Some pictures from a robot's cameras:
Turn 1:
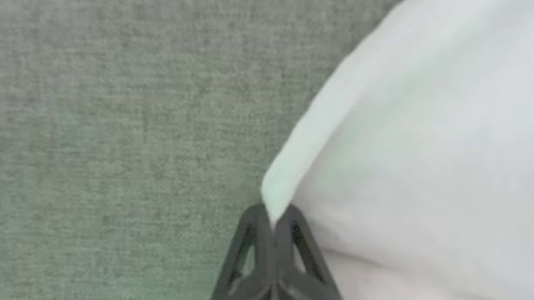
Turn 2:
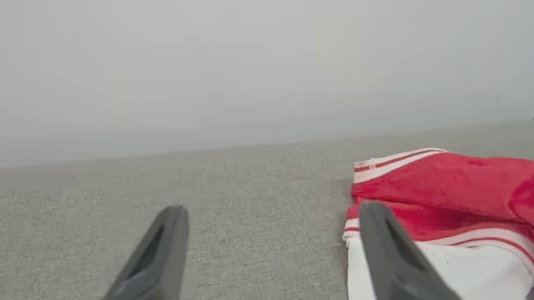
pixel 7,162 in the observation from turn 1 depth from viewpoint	0.132 meters.
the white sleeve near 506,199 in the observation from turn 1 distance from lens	0.113 meters.
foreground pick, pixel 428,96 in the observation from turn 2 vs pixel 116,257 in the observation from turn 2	Pixel 116,257 in the observation from turn 2.
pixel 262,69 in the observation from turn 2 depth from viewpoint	0.546 meters.
